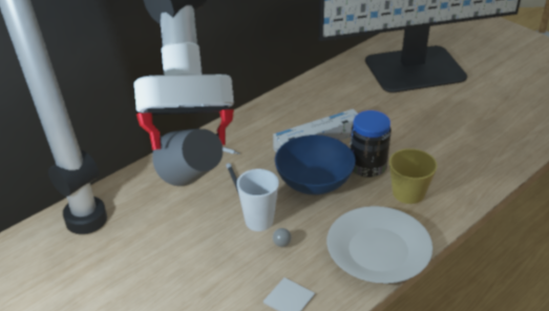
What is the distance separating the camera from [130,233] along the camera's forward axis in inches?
51.07

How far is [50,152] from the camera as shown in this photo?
1547 millimetres

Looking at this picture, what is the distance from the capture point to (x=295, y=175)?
1.409 meters

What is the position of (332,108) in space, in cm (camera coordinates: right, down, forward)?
(13.4, -10.8, 159.9)

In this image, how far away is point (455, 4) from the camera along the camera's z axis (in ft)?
5.335

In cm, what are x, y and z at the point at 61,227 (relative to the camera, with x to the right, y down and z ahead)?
(-40.3, 13.6, 131.3)

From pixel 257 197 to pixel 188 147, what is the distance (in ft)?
1.169

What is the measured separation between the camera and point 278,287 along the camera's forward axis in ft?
3.886

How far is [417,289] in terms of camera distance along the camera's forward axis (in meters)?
2.267

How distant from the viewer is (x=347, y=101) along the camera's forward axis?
1.621 meters

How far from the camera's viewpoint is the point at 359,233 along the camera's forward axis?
1.281m

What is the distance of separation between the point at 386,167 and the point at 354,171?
0.226 feet

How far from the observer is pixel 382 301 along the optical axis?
116.5 cm

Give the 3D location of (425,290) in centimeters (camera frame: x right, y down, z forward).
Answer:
(49.9, 44.5, 226.3)
